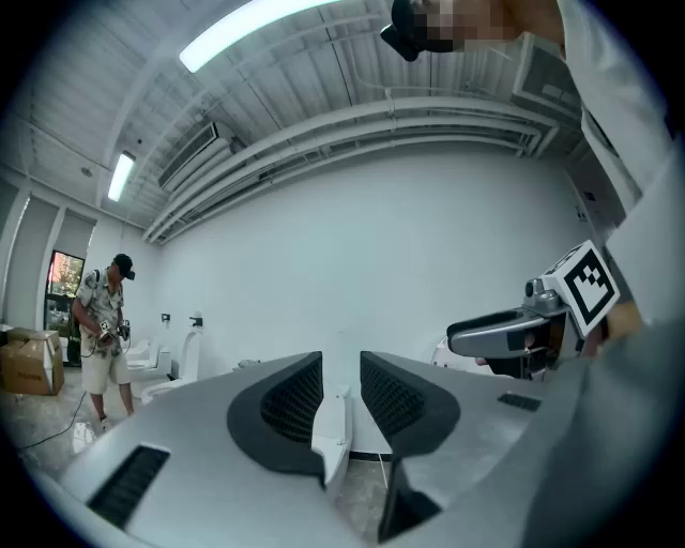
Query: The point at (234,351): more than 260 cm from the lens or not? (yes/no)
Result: No.
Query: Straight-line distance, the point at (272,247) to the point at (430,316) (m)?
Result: I get 1.403 m.
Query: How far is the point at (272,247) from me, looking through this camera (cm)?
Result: Somewhere near 141.7 cm.
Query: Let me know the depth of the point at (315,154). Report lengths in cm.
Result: 139.4 cm.
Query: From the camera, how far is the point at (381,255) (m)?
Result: 1.147 m.
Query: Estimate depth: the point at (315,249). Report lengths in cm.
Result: 129.2 cm or so.
